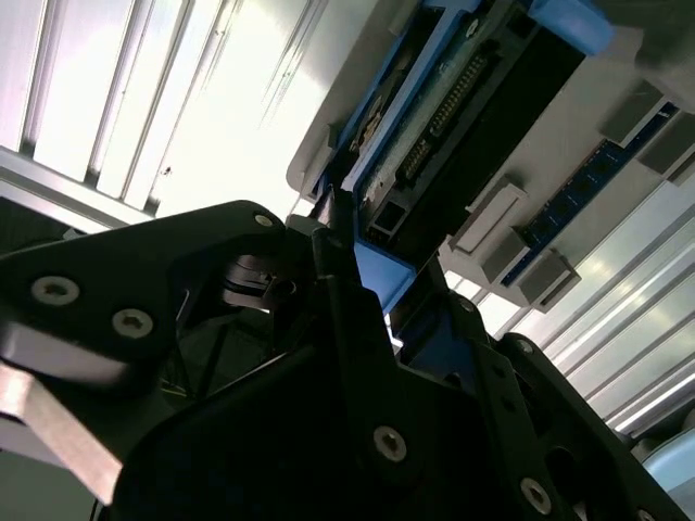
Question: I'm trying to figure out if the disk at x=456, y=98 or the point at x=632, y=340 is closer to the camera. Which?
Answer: disk at x=456, y=98

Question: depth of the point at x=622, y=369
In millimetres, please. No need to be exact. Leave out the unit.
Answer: 373

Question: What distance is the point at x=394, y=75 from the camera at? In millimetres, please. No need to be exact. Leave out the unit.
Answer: 180

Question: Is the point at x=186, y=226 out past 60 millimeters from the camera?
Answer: Yes.

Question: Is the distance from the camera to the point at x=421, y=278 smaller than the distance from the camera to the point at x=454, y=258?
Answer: Yes.

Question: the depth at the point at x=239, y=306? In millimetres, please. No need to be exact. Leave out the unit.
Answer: 108

